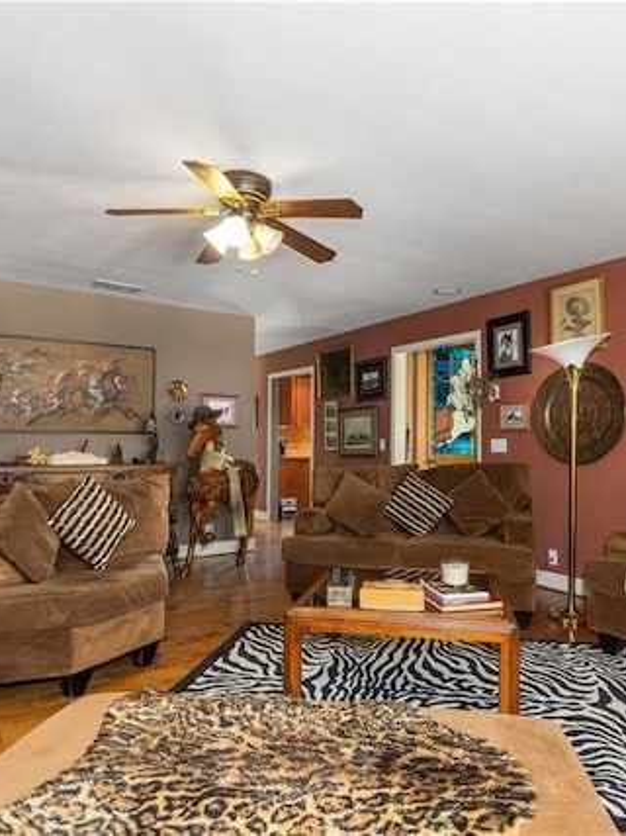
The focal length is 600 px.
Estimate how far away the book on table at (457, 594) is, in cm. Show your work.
Edge pixels: (424, 595), (501, 601)
True size: about 30.3 cm
Size in the image = sqrt((501 - 424)^2 + (601 - 595)^2) = 77 px
Depth = focal length * true size / size in the image = 600 * 30.3 / 77 = 236.1 cm
